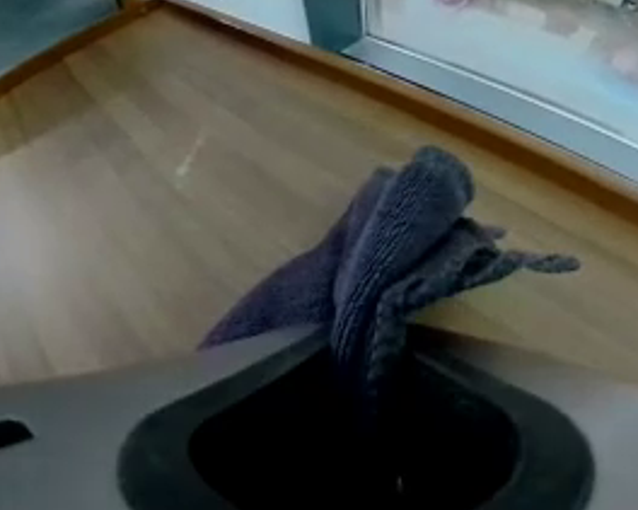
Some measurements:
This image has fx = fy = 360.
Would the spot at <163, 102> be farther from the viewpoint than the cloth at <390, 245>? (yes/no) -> Yes.
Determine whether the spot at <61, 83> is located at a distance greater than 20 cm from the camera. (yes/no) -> Yes.
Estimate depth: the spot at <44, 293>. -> Its depth is about 18.1 cm.
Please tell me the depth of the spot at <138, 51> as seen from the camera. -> Roughly 29.6 cm from the viewpoint.
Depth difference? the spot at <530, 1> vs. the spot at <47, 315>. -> 25.8 cm more distance.
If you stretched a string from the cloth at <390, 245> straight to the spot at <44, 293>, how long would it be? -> Approximately 18.7 cm.
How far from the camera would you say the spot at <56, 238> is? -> I'd say 19.9 cm.
